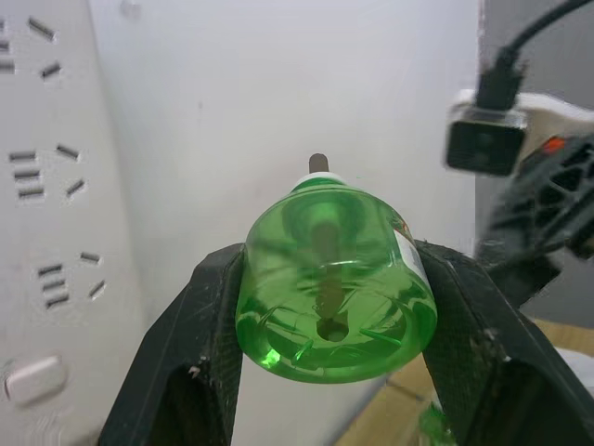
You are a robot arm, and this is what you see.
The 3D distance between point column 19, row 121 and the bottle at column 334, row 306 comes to 122 mm.
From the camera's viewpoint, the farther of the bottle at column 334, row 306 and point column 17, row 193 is point column 17, row 193.
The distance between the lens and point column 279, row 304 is 74 mm.
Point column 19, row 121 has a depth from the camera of 122 mm.
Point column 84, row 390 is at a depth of 147 mm.
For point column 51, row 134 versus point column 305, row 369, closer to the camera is point column 305, row 369.
